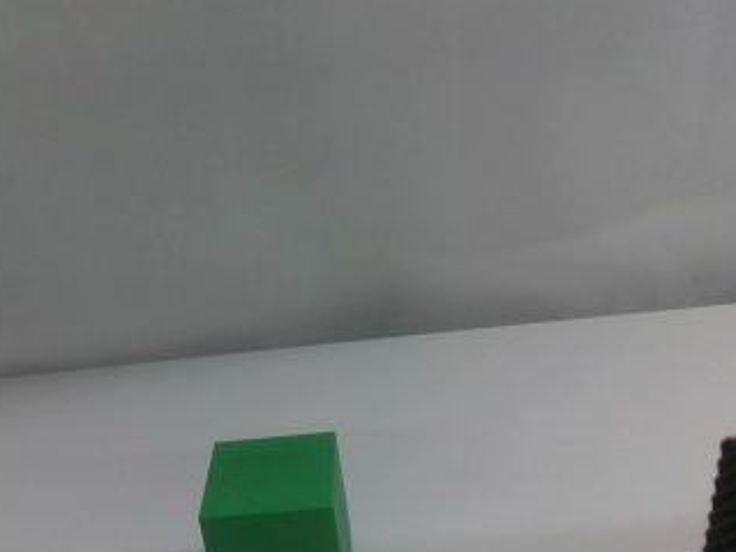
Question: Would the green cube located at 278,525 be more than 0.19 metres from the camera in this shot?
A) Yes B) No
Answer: A

